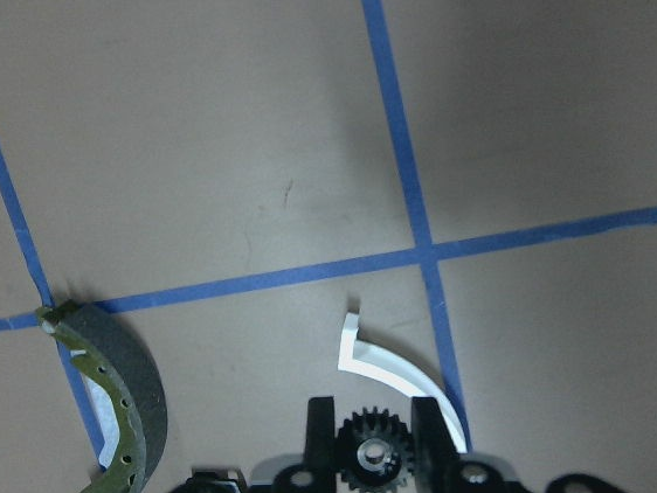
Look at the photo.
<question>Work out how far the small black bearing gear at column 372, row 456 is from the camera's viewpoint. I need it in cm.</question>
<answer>It's about 15.2 cm away.</answer>
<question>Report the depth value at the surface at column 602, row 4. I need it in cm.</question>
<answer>26.5 cm, roughly.</answer>
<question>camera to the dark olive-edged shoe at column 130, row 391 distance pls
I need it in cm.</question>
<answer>Approximately 32.3 cm.</answer>
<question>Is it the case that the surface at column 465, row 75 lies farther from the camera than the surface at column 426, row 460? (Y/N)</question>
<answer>Y</answer>
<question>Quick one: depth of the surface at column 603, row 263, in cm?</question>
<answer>29.9 cm or so.</answer>
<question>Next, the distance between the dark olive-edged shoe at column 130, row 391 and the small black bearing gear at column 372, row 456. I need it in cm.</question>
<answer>Somewhere around 21.6 cm.</answer>
